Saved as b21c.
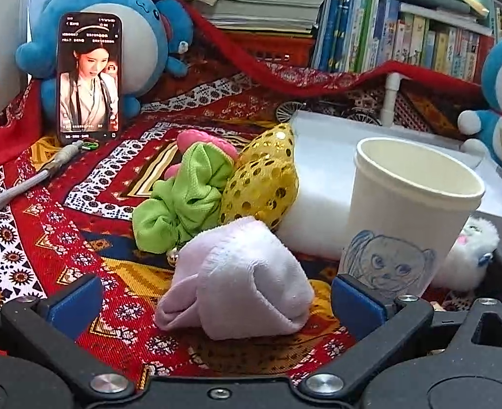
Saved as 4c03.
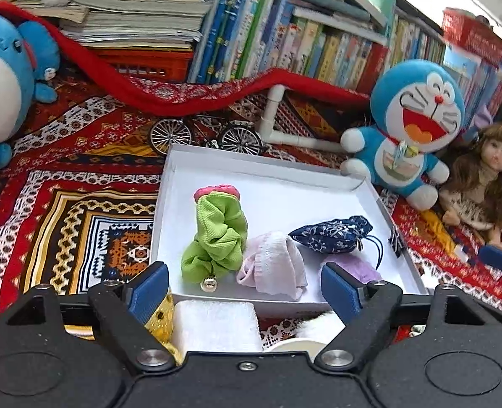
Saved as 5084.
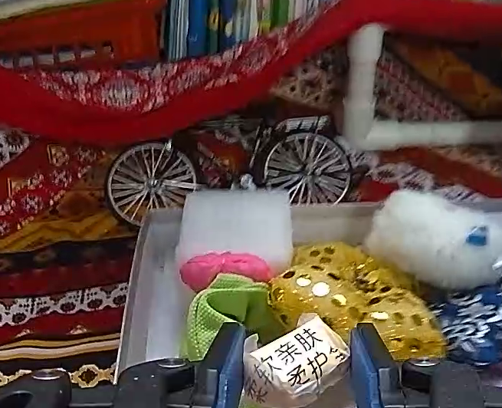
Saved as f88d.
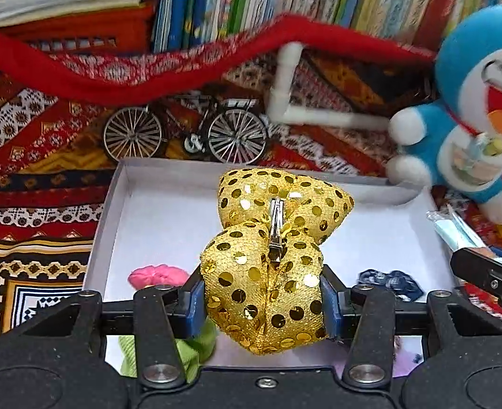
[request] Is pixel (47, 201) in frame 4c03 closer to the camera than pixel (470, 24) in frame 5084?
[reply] yep
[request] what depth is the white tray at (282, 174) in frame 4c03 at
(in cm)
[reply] 45.0
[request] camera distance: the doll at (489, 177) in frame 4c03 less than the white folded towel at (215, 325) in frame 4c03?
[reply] nope
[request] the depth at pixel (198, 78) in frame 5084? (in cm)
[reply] 39.7
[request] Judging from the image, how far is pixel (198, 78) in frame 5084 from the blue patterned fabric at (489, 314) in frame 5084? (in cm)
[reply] 25.1
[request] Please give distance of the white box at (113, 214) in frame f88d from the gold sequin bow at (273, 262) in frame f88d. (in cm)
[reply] 18.0
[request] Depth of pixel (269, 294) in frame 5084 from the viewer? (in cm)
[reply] 24.7
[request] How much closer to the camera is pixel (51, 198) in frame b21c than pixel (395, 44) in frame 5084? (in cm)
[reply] 16.5
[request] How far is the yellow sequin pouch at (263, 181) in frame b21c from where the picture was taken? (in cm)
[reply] 21.0
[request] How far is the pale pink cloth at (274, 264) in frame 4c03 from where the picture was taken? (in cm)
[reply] 27.4
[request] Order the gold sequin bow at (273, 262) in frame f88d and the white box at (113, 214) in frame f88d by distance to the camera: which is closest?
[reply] gold sequin bow
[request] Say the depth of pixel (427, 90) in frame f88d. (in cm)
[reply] 37.7
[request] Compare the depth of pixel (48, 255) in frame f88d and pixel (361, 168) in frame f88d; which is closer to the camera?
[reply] pixel (48, 255) in frame f88d
